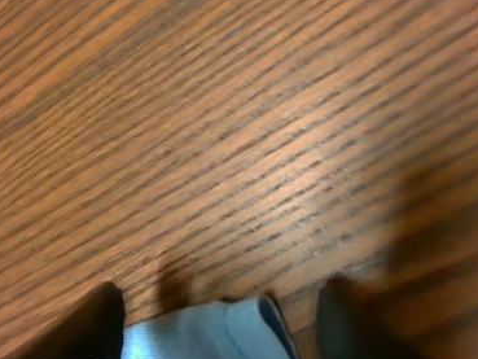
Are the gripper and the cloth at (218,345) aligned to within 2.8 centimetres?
yes
